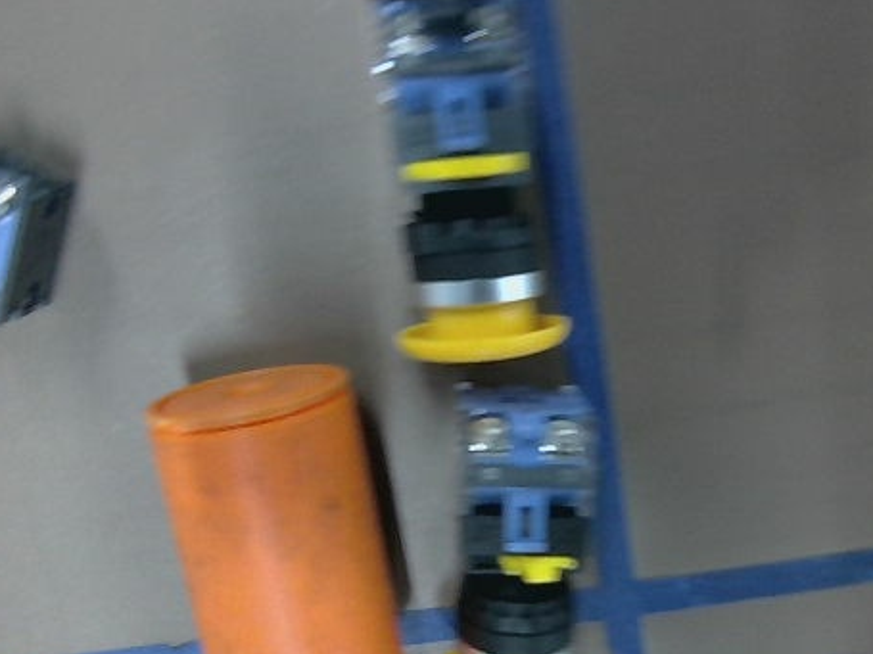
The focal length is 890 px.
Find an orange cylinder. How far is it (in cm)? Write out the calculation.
Location: (261, 449)
Edge pixels: (189, 583), (383, 542)
Apparent size = sqrt((383 - 189)^2 + (583 - 542)^2) = 198 px
Real size: about 4.4 cm
Distance = focal length * real size / apparent size = 890 * 4.4 / 198 = 19.8 cm
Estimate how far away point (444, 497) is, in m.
0.236
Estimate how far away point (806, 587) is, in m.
0.241
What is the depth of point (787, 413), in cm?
23.1
